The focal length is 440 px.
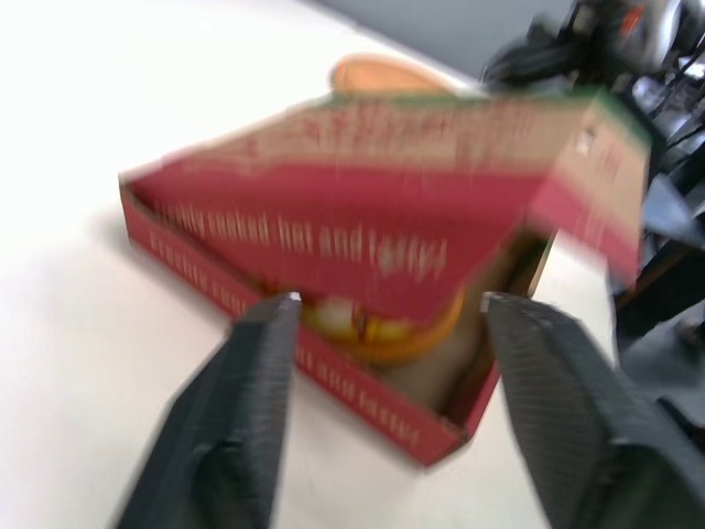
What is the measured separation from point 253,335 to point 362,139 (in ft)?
0.454

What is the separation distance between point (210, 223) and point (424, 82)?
0.457m

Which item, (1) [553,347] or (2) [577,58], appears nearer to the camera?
(1) [553,347]

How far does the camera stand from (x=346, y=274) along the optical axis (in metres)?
0.164

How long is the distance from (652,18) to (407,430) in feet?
0.947

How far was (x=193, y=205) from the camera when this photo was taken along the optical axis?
0.203 metres

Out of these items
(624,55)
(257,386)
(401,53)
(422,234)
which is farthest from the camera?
(401,53)

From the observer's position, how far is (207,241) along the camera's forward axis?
0.210 metres

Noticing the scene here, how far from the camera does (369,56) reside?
577 millimetres

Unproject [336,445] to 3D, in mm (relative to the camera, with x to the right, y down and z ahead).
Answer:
(-9, 84, 201)

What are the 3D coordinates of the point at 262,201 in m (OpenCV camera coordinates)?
(-0.037, -0.025, 0.174)

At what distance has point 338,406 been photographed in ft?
0.706

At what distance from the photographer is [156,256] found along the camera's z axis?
236 mm

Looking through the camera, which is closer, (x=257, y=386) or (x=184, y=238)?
(x=257, y=386)

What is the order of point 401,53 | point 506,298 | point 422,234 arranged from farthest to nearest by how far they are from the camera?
point 401,53 → point 422,234 → point 506,298

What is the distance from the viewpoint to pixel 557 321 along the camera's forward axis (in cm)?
7.8

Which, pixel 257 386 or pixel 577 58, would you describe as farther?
pixel 577 58

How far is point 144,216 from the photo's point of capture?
219 millimetres

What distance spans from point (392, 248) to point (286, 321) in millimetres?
62

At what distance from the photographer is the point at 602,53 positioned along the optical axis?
0.922 feet

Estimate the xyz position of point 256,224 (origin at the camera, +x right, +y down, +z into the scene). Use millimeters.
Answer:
(-42, -17, 184)

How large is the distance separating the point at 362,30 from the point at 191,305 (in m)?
0.582

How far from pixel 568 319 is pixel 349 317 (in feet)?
0.453
